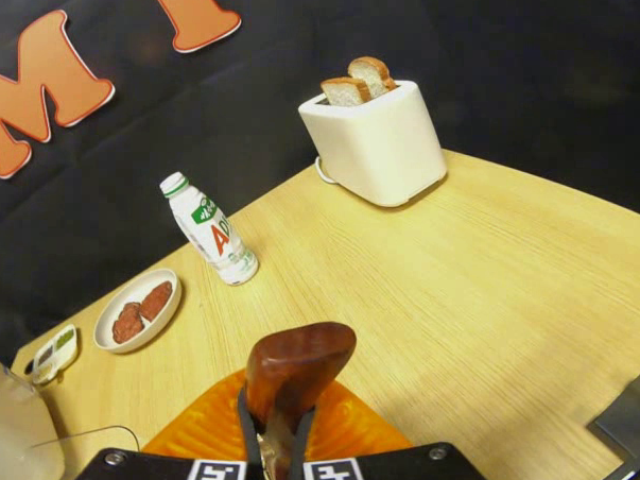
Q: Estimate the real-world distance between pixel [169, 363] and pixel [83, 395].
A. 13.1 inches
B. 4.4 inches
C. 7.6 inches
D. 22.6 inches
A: C
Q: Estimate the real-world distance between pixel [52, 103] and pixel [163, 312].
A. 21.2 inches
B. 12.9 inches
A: A
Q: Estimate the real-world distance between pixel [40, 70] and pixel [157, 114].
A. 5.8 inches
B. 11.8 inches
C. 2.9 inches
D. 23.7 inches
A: B
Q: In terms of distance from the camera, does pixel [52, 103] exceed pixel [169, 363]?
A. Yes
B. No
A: A
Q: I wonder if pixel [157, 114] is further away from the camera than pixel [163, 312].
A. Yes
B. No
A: A
